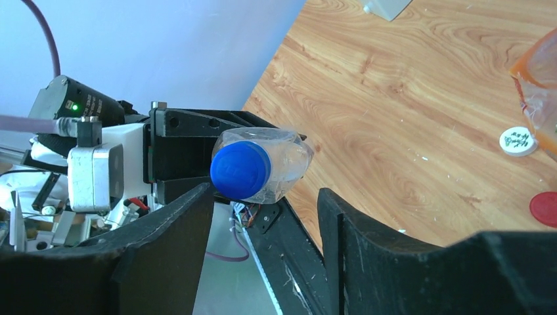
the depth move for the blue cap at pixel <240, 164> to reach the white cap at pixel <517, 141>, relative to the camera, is farther
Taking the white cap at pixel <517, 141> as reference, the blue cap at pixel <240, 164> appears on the left side in the photo.
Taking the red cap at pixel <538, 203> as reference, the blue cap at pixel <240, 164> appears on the left side in the photo.
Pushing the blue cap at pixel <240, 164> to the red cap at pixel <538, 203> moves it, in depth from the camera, farther
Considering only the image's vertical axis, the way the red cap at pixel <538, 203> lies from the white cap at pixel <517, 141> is down.
